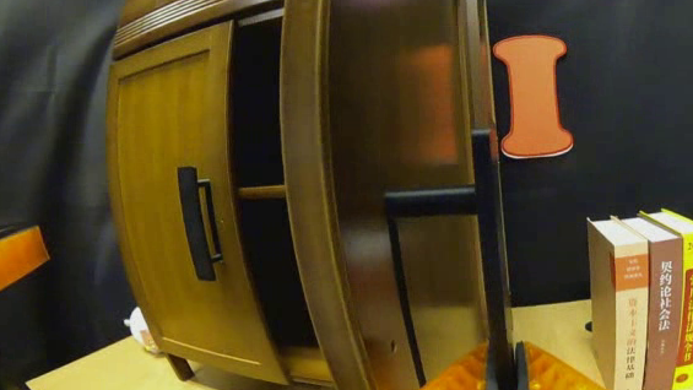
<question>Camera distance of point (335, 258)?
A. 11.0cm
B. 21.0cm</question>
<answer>A</answer>
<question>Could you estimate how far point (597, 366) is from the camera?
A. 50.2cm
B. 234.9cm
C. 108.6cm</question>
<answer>A</answer>
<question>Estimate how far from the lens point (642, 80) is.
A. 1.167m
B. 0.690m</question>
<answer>B</answer>
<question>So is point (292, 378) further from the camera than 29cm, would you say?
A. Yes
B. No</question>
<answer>A</answer>
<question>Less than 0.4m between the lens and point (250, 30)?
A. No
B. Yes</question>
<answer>A</answer>
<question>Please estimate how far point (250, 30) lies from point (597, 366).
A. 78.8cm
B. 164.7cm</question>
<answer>A</answer>
